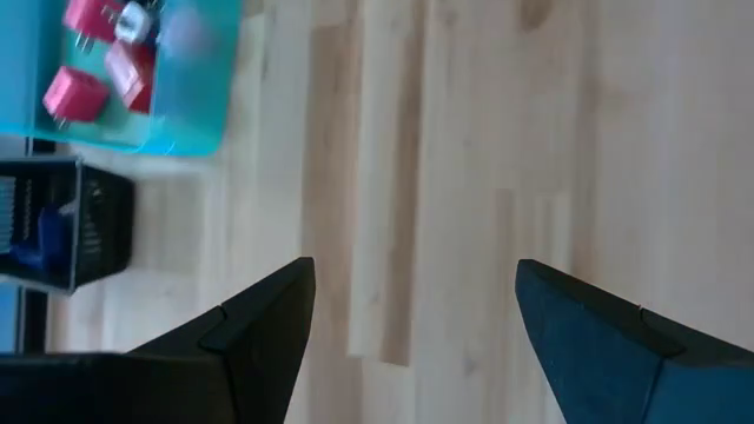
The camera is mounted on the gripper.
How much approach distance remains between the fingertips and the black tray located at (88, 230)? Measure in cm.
18.9 centimeters from the fingertips.
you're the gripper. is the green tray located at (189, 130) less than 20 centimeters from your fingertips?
No
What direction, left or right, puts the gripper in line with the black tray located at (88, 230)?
The black tray located at (88, 230)? left.
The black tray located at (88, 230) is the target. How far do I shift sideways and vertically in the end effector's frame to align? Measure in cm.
Move 24.9 centimeters left and 6.2 centimeters down.
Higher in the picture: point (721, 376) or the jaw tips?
In the picture, the jaw tips appear higher than point (721, 376).
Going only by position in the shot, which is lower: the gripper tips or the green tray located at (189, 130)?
In the shot, the gripper tips appear lower than the green tray located at (189, 130).
